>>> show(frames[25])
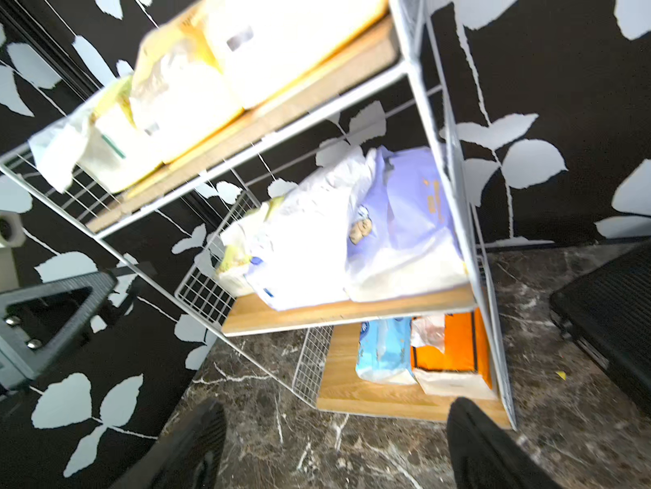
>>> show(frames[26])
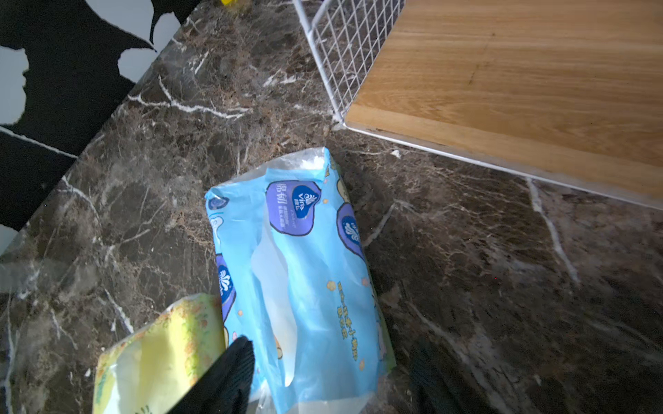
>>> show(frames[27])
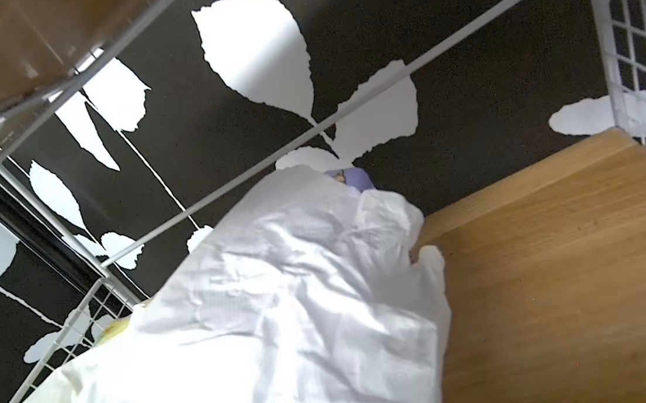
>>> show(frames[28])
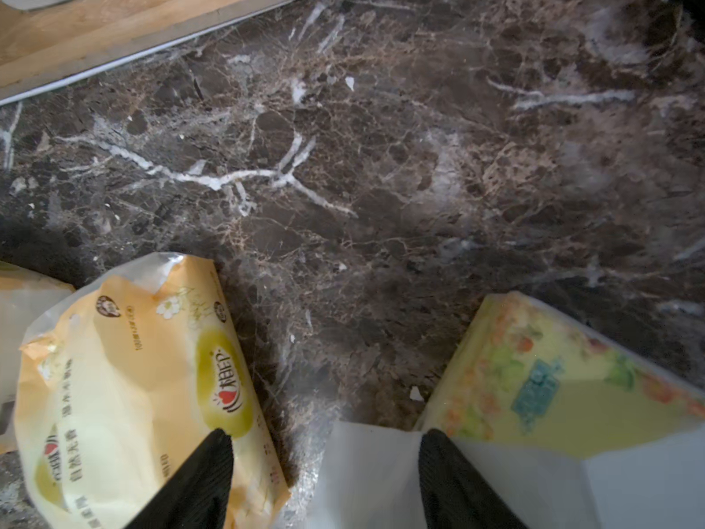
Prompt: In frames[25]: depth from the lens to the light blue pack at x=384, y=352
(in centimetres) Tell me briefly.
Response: 41.1 cm.

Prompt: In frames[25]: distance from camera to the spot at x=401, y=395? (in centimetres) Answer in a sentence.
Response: The spot at x=401, y=395 sits about 40.1 cm away.

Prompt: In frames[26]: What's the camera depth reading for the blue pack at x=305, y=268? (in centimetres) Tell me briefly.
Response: 12.9 cm, roughly.

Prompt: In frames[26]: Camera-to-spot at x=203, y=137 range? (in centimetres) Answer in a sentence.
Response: It's about 28.1 cm away.

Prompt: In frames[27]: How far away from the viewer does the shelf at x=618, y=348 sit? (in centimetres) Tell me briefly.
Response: Roughly 11.5 cm.

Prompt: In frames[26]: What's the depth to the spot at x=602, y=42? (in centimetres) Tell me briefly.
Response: 14.1 cm.

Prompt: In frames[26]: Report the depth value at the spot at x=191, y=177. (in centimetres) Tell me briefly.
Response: About 26.5 cm.

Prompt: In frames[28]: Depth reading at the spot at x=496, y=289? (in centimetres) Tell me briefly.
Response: Around 14.5 cm.

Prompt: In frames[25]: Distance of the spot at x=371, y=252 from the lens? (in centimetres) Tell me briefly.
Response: Roughly 20.4 cm from the viewpoint.

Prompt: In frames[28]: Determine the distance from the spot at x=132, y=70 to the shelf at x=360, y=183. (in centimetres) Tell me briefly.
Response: Looks like 17.9 cm.

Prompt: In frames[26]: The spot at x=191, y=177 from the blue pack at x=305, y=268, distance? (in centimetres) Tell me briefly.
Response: Roughly 20.9 cm.

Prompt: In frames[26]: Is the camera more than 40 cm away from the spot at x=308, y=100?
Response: No

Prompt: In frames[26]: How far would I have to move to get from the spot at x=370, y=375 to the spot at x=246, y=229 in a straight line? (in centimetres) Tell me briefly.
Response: Around 10.7 cm, point to point.

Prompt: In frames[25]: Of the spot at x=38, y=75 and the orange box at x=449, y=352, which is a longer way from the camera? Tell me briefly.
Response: The spot at x=38, y=75, I'd say.

